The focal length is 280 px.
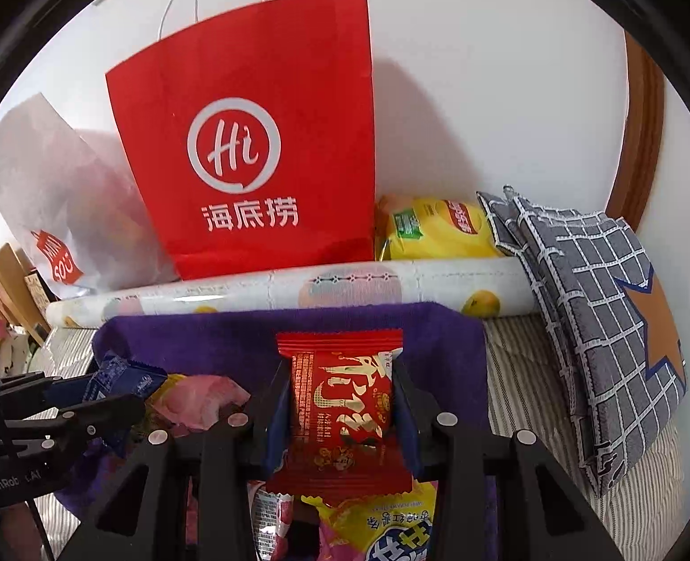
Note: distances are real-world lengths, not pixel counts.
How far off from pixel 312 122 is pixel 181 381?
0.21 metres

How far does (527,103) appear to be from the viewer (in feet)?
0.79

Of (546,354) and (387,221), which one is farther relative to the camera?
(387,221)

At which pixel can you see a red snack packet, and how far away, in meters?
(342, 398), 0.094 meters

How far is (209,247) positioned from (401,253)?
0.629 feet

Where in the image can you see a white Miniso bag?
(56, 202)

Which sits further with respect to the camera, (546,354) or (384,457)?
(546,354)

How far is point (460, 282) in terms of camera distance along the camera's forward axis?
223 mm

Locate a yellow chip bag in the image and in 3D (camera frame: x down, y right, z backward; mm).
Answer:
(435, 229), at (-55, 96, -277)

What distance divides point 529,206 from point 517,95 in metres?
0.17

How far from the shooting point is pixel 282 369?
10.5cm

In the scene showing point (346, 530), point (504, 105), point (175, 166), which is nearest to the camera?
point (346, 530)

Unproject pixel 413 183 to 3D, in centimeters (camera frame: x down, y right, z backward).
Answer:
(-12.6, 8.8, -33.2)

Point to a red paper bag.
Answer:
(257, 167)

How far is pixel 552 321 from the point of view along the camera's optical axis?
7.56 inches

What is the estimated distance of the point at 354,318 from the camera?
215 mm

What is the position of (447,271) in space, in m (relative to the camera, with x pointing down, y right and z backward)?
(-0.009, 0.090, -0.229)

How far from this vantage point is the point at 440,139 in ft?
0.96

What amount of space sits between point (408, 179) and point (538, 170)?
0.20 metres

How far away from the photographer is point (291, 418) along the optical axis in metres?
0.09

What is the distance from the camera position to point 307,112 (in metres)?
0.17

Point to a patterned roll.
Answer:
(301, 287)
